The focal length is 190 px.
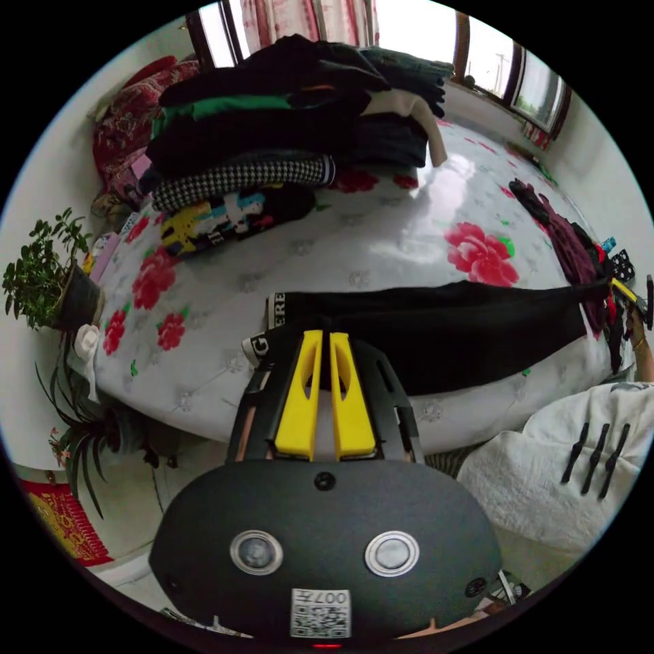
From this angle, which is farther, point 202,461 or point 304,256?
point 202,461

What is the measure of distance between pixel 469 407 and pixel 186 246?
0.654 metres

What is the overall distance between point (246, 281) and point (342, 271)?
196 millimetres

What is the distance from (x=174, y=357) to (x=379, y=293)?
433mm

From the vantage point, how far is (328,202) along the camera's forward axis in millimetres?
427

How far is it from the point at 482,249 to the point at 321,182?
0.443m

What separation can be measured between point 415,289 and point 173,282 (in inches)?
22.04

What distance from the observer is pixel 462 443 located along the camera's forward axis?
0.838ft

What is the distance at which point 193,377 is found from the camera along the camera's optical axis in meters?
0.308

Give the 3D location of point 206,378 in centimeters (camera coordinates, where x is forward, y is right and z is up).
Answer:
(30.7, -22.7, -8.7)

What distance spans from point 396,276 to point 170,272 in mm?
561

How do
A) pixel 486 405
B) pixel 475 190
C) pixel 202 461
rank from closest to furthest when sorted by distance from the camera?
pixel 486 405, pixel 475 190, pixel 202 461

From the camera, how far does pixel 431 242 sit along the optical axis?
1.236 feet

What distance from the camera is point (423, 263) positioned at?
0.360 metres

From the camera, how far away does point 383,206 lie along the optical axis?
0.415 meters

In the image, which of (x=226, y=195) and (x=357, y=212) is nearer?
(x=226, y=195)

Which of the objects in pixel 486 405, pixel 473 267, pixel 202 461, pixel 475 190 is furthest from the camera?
pixel 202 461

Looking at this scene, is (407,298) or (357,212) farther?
(357,212)

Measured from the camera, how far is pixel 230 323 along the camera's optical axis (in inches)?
13.41

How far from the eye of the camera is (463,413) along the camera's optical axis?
0.267 meters

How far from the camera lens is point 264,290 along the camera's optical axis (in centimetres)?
35.8

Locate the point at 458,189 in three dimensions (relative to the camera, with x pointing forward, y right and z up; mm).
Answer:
(449, 438, 481)

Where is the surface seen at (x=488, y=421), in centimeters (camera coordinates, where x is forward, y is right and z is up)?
(25.9, 29.8, -16.8)
